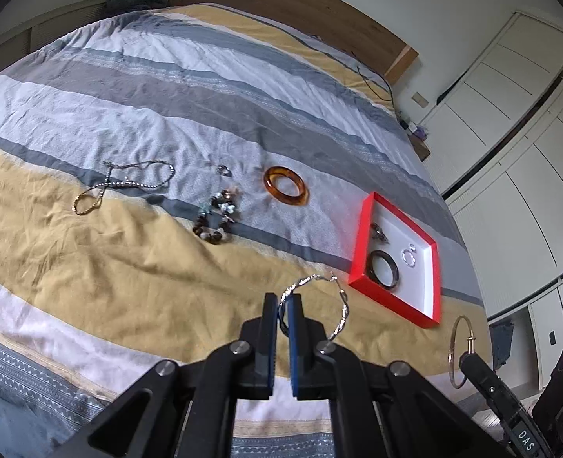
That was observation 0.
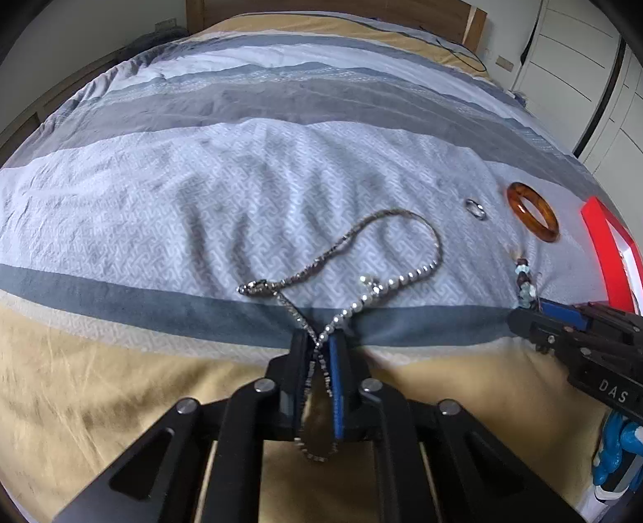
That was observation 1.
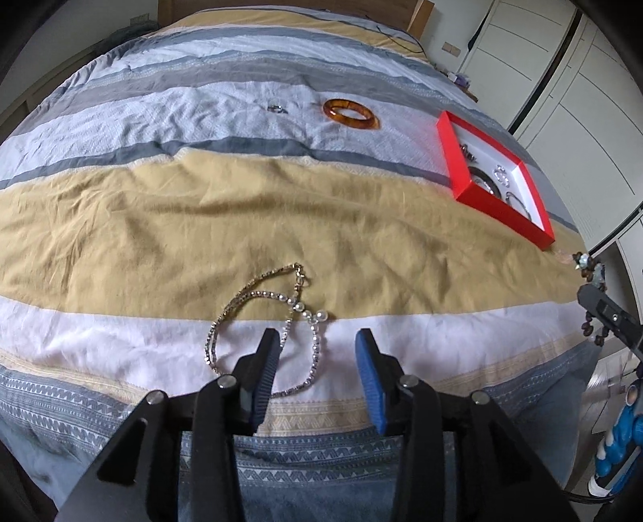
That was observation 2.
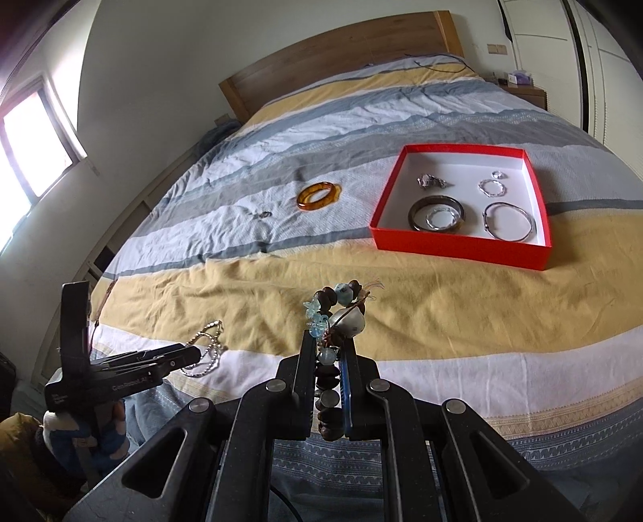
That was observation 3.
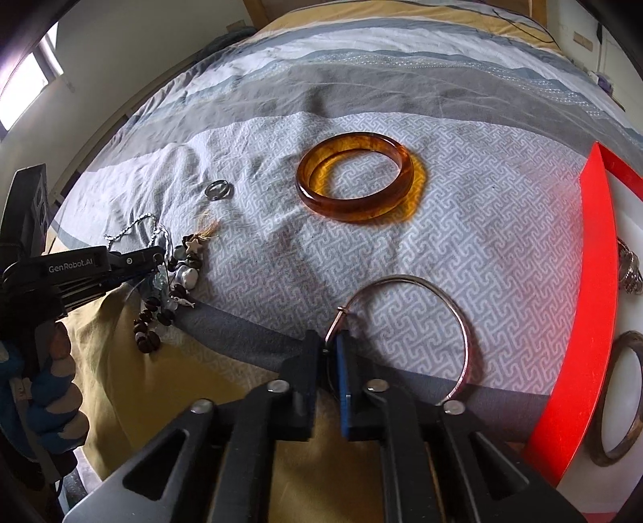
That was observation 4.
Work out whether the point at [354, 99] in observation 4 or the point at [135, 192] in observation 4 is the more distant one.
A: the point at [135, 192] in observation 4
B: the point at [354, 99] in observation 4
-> A
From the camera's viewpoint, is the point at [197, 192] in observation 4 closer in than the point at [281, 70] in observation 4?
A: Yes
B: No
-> A
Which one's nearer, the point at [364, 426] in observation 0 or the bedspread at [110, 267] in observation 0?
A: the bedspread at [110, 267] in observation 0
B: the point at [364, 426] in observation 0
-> B
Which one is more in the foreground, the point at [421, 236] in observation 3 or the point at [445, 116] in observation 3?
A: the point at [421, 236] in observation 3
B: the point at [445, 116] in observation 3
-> A
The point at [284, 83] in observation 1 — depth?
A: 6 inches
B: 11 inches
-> B
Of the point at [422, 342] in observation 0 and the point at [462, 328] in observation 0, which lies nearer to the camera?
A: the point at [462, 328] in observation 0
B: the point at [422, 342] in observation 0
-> B
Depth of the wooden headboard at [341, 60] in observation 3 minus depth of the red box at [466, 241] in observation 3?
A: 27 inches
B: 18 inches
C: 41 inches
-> C
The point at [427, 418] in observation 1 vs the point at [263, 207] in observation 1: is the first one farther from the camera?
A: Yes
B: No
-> B
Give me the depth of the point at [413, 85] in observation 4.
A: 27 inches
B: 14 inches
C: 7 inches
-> C
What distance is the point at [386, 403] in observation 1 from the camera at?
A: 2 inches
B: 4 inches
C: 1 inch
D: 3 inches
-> D
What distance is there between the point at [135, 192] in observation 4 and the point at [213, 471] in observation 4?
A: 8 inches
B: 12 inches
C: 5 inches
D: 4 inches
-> B
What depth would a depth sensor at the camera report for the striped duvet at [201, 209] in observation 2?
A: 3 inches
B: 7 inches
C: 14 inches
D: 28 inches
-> B
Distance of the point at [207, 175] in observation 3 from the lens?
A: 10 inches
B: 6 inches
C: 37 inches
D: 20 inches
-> C
